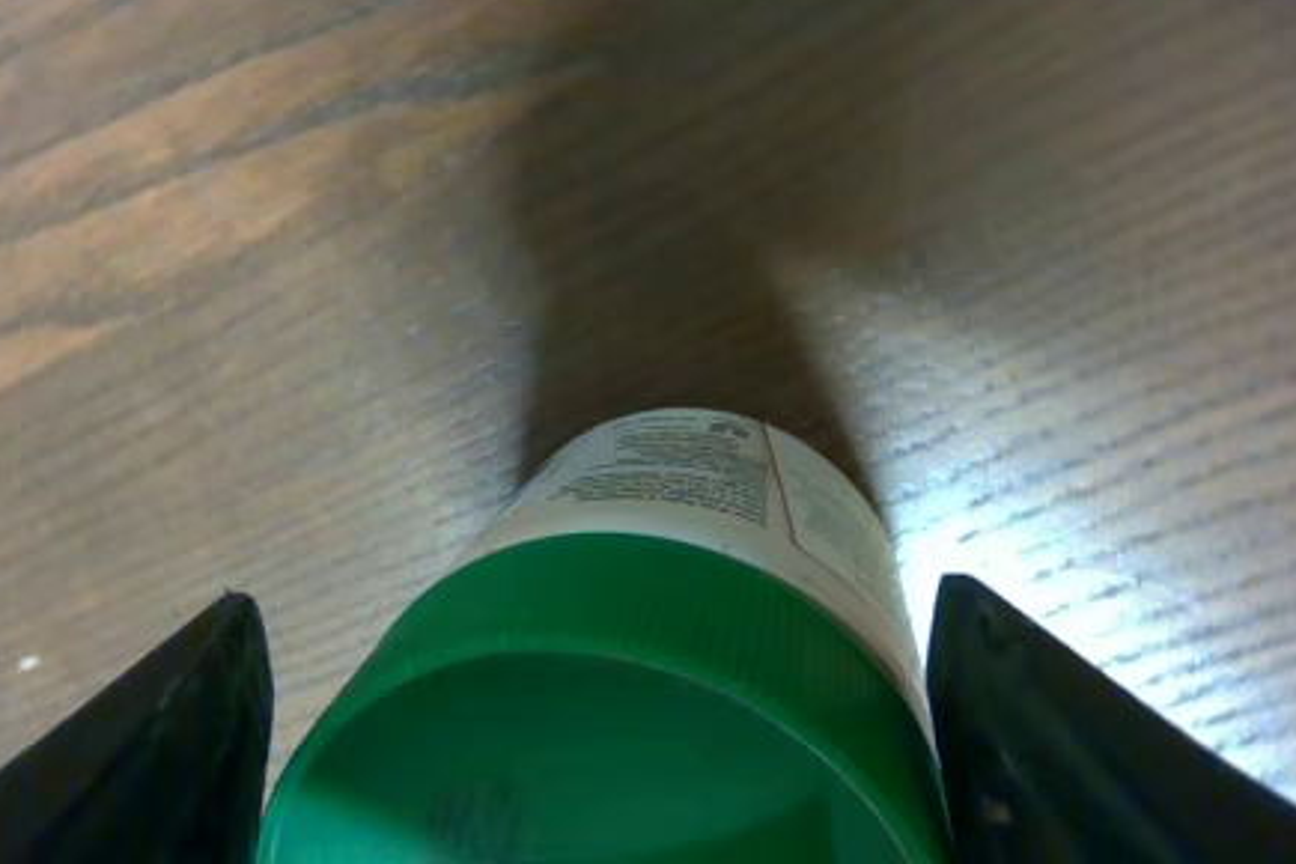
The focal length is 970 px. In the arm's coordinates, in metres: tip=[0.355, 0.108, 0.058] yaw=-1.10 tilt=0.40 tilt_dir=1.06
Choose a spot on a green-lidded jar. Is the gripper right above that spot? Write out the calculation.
Green-lidded jar: pixel (689, 579)
Spot straight below the gripper: (679, 491)
Error right in the image ≈ 0.011 m
Error up in the image ≈ 0.012 m, after correcting for the viewing angle (in raw pixels, the point is below the landing spot)
Image right, in the arm's axes = (cos(yaw), sin(yaw)) = (cos(-1.10), sin(-1.10)) = (0.454, -0.891)
Image up, in the arm's axes = (-sin(yaw), cos(yaw)) = (0.891, 0.454)
Move = error right * image right + error up * image up = 0.011 * (0.454, -0.891) + 0.012 * (0.891, 0.454) = (0.016, -0.004) m
Goal = tip + move = (0.355, 0.108) + (0.016, -0.004) = (0.371, 0.104) m
Distance to move = sqrt(0.016^2 + (-0.004)^2) = 0.016 m
Lined up (within 0.02 m)? 0.016 < 0.02, so yes
